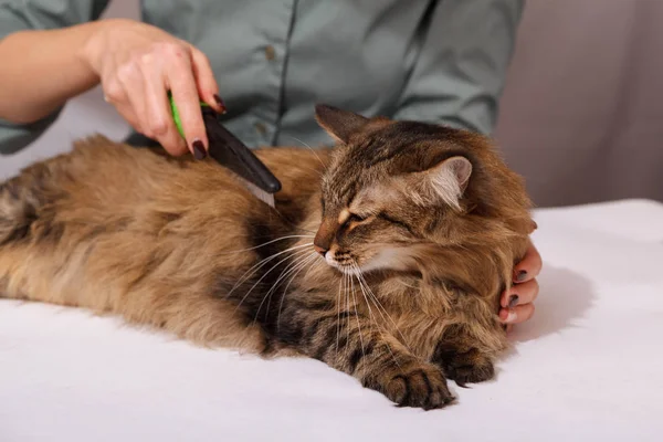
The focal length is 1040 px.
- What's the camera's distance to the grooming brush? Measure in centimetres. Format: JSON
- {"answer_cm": 79.7}
